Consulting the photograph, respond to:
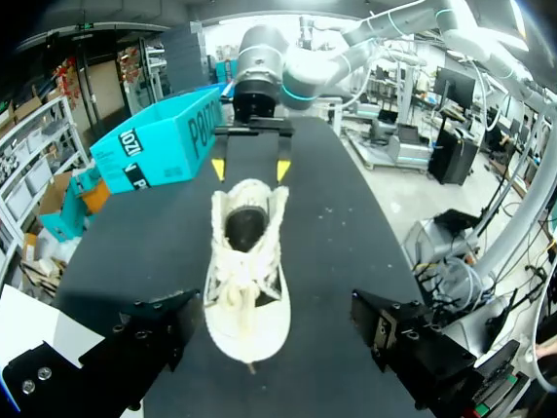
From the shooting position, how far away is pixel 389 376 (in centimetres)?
14.6

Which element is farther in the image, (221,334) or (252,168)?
(252,168)

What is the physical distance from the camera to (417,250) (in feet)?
2.919

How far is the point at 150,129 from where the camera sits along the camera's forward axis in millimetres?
351

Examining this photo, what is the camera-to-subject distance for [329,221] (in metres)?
0.330

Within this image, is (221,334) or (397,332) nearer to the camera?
(397,332)

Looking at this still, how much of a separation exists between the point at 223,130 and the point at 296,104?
0.241m

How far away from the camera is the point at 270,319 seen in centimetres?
17.6

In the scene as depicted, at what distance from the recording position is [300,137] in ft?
1.942

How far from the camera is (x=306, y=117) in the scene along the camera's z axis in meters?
0.766

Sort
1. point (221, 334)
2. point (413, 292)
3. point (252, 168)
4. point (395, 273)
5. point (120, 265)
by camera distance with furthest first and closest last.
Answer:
point (252, 168), point (120, 265), point (395, 273), point (413, 292), point (221, 334)

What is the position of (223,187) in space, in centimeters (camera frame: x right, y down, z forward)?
(-11.4, -4.5, 41.6)

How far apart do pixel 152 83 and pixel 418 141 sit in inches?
164.99

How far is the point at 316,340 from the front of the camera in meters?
0.193

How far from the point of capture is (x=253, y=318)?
0.168 meters

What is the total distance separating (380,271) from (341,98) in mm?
1309

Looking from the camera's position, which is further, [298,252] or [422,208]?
[422,208]

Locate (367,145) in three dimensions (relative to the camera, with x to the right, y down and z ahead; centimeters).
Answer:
(97.8, -71.4, 205.5)

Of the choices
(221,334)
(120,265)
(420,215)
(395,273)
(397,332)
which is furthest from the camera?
(420,215)

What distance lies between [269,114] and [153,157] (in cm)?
28.0

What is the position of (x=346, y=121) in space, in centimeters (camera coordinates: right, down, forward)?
(101.4, -134.0, 280.1)

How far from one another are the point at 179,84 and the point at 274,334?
78.84 inches

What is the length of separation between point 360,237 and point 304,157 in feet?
0.881
